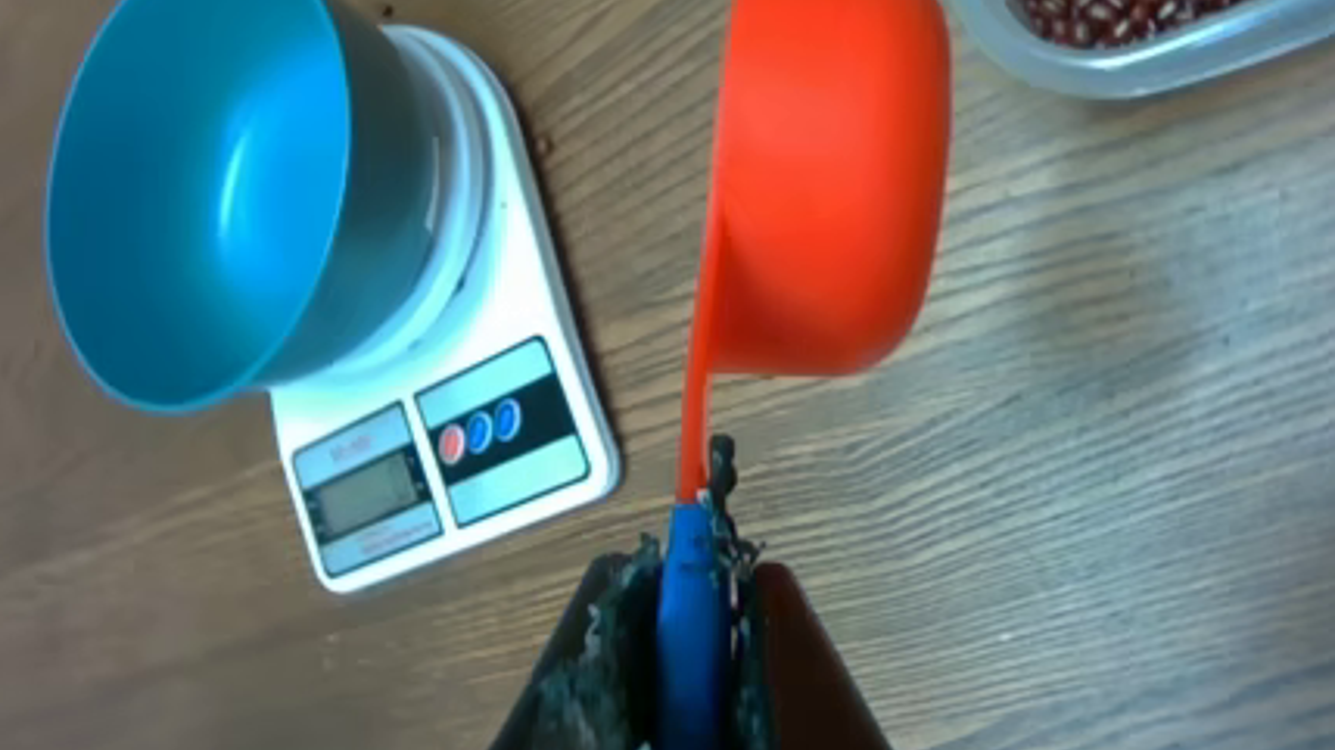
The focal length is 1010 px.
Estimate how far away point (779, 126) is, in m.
0.115
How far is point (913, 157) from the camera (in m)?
0.118
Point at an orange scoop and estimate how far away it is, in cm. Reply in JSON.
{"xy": [838, 57], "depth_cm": 11.7}
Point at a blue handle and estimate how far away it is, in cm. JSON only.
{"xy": [692, 611], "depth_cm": 8.0}
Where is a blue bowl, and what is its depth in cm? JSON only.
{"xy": [244, 144], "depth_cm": 42.6}
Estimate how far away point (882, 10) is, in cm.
12.1
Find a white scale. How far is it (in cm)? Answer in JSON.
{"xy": [443, 437], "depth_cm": 38.9}
